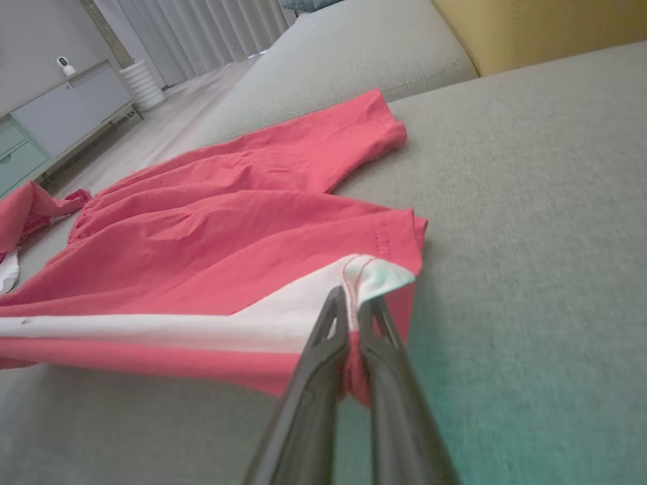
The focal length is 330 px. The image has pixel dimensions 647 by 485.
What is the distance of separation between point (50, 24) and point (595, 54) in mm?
3725

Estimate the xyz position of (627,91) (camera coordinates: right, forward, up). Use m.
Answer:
(0.229, 0.234, 0.115)

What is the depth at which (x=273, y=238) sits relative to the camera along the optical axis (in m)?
0.19

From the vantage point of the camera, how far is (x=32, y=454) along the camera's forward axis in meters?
0.20

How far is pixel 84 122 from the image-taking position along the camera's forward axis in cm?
250.4

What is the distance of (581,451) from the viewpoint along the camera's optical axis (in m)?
0.10

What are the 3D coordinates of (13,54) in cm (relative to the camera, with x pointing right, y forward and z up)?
(-215.5, 245.5, 130.4)

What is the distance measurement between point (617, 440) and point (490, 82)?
331mm

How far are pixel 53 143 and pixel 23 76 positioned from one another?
70.4 centimetres

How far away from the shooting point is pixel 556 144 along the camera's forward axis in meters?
0.21

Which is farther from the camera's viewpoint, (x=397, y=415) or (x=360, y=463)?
(x=360, y=463)

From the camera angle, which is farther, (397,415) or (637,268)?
(637,268)

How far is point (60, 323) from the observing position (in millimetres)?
169

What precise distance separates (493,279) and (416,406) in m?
0.12

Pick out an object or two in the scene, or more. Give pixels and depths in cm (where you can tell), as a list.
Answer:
- garment (222,249)
- cabinet (6,135): 201.8 cm

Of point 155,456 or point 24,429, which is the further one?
point 24,429

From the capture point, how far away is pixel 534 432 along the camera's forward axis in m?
0.11

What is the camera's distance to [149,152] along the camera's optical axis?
216.1 cm
